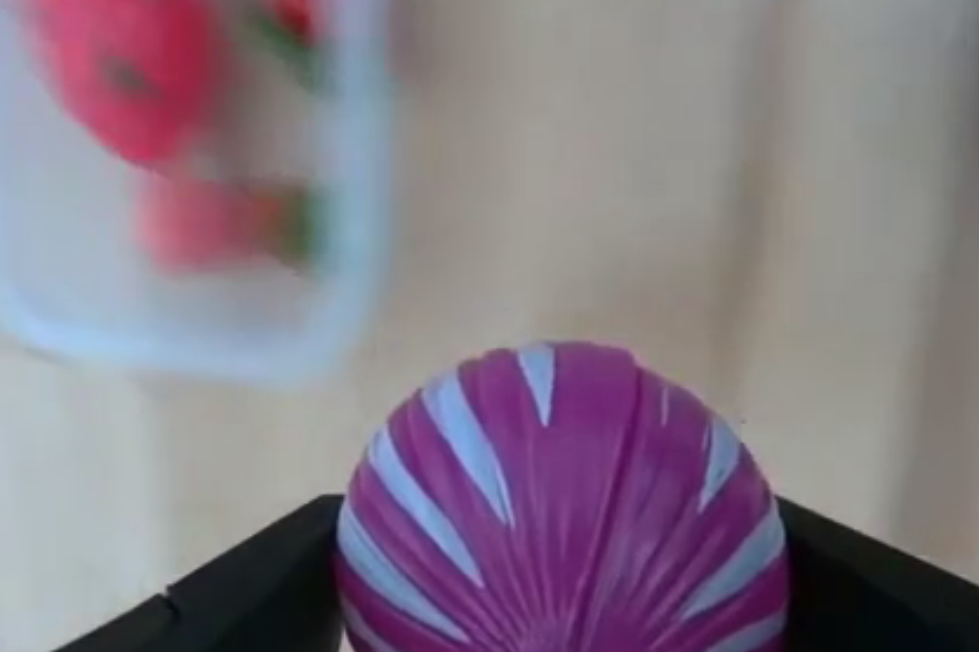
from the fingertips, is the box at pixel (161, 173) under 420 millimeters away Yes.
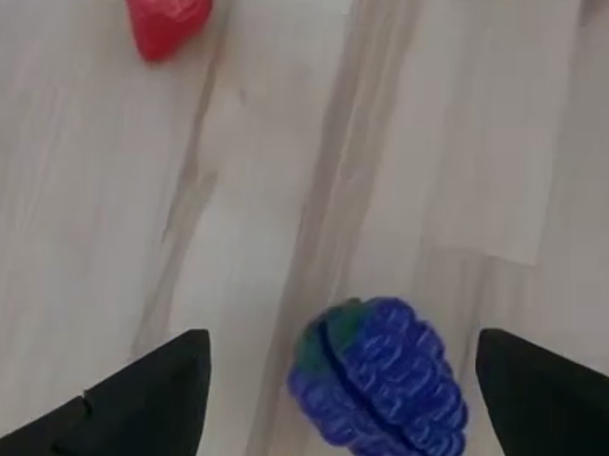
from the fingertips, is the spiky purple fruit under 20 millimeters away No.
